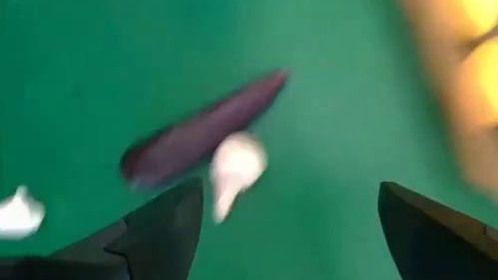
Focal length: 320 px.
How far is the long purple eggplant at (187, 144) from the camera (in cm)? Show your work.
Real size ≈ 14.0 cm
Opposite edges: (125, 178), (276, 96)
Size in the image = √((276 − 125)² + (178 − 96)²) = 172 px
Distance = focal length × real size ÷ size in the image = 320 × 14.0 ÷ 172 = 26.0 cm
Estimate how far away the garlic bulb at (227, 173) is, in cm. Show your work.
Real size ≈ 3.5 cm
Opposite edges: (213, 162), (246, 189)
Size in the image = √((246 − 213)² + (189 − 162)²) = 43 px
Distance = focal length × real size ÷ size in the image = 320 × 3.5 ÷ 43 = 26.0 cm
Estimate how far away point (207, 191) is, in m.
0.284
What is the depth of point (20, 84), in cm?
31.7
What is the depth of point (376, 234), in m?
0.263
